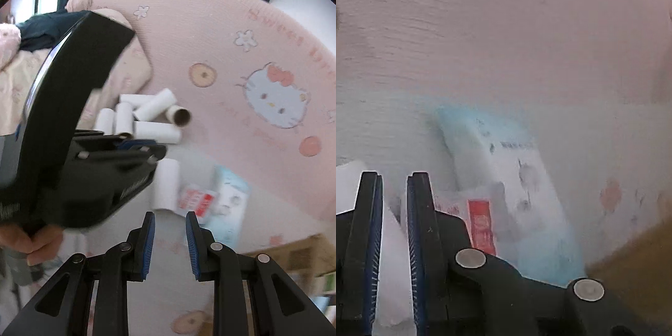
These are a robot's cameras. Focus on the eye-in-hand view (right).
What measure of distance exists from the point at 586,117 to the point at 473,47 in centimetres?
18.8

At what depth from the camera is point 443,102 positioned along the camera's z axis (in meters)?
0.35

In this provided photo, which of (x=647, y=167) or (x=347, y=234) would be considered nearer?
(x=347, y=234)

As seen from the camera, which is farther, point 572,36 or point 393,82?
point 572,36

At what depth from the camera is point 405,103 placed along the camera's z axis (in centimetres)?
32.1

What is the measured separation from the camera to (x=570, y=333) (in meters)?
0.08

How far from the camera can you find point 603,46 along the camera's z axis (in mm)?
504

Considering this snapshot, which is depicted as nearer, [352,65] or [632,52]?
[352,65]

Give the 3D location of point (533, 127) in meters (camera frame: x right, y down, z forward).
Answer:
(0.032, -0.043, 0.419)

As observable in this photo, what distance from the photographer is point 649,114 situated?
1.921 ft

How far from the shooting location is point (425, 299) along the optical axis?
3.10 inches

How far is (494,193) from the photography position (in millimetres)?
280

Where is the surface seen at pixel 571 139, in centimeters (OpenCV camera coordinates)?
(8.1, -3.1, 45.4)

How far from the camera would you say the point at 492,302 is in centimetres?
7.6

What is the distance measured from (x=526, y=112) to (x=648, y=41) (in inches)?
10.42

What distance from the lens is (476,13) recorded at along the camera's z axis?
0.38 m

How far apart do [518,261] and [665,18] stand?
467 mm

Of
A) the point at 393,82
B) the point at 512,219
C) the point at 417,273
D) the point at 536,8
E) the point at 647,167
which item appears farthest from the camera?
the point at 647,167

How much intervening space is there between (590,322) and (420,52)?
324mm

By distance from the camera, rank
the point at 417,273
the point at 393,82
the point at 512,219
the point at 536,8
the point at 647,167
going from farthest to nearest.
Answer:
the point at 647,167, the point at 536,8, the point at 393,82, the point at 512,219, the point at 417,273

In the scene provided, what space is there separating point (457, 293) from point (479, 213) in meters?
0.19

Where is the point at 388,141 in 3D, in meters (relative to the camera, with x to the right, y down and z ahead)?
(-0.092, -0.020, 0.293)

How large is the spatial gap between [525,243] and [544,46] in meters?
0.27
